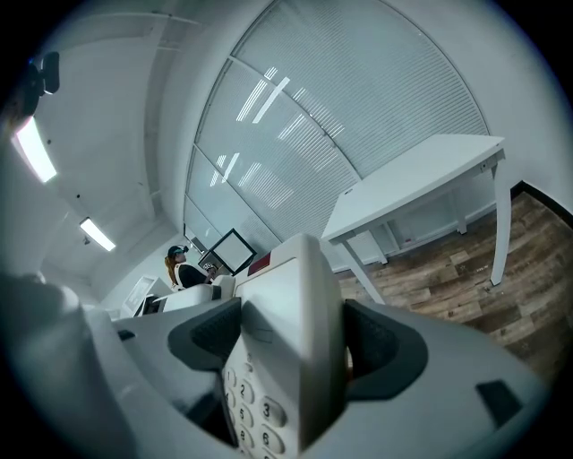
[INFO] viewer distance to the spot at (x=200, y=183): 68.3 inches
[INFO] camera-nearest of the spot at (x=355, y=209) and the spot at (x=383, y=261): The spot at (x=355, y=209)
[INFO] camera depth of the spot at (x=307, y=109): 30.4 inches
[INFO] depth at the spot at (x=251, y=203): 59.0 inches
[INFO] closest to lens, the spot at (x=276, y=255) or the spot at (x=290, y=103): The spot at (x=276, y=255)
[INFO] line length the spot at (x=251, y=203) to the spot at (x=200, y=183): 38.7 inches
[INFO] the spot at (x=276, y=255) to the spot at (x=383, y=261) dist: 52.7 inches
